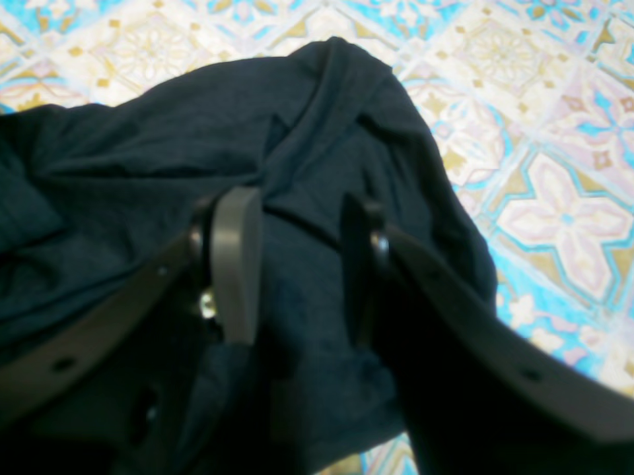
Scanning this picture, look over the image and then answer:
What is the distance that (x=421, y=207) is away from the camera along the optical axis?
0.665 ft

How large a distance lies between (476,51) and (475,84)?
0.03 m

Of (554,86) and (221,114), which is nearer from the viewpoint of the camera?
(221,114)

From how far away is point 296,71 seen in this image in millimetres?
212

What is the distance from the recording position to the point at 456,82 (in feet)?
0.84

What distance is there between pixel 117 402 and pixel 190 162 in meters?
0.13

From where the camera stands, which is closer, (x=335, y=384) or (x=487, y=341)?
(x=487, y=341)

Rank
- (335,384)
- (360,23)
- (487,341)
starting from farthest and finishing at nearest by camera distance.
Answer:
1. (360,23)
2. (335,384)
3. (487,341)

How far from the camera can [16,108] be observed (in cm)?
19.6

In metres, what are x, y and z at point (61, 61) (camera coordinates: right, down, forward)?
(-0.159, -0.109, 0.213)

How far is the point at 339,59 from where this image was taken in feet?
0.72

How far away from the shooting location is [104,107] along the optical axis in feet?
0.59

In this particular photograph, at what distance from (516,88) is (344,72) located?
130mm

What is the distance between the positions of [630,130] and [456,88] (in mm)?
125

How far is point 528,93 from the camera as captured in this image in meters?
0.26

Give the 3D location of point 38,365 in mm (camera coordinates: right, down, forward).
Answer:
(-43, 20, 53)

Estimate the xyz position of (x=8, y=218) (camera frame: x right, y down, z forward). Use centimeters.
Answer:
(-13.4, -0.8, 14.7)

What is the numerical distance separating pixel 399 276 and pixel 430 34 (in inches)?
10.00

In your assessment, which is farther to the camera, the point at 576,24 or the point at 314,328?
the point at 576,24

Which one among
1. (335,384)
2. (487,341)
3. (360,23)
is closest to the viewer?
(487,341)

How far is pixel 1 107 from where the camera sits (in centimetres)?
19.4

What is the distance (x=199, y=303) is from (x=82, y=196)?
112 mm

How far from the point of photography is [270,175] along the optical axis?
183mm
